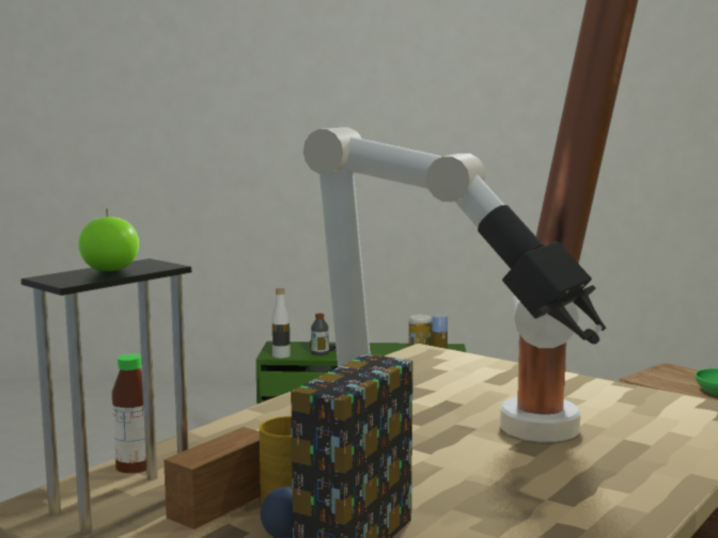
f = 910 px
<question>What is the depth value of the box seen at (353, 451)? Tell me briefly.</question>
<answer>0.901 metres or so.</answer>
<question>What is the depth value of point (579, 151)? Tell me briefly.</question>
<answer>1.221 metres or so.</answer>
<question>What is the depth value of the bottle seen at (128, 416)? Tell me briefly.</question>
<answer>1.158 metres or so.</answer>
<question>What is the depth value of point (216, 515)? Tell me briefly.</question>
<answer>1.046 metres or so.</answer>
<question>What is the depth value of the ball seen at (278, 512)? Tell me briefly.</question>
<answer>0.971 metres or so.</answer>
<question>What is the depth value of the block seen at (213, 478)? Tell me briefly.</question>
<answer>1.035 metres or so.</answer>
